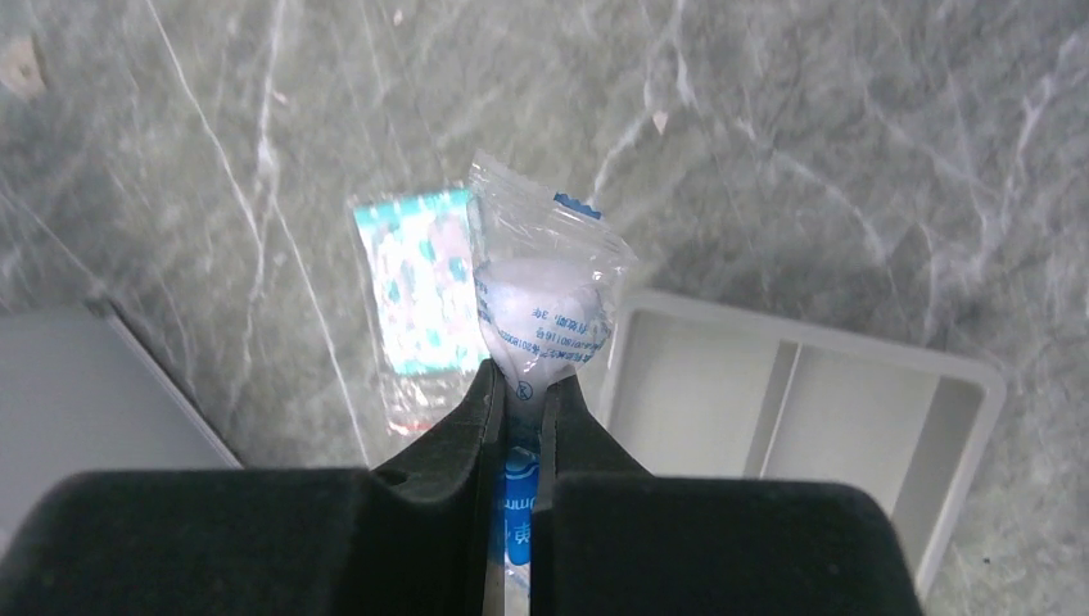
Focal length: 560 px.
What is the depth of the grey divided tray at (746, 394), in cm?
24.0
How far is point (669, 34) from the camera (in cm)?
23.4
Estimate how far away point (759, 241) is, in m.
0.242
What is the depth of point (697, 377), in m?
0.260
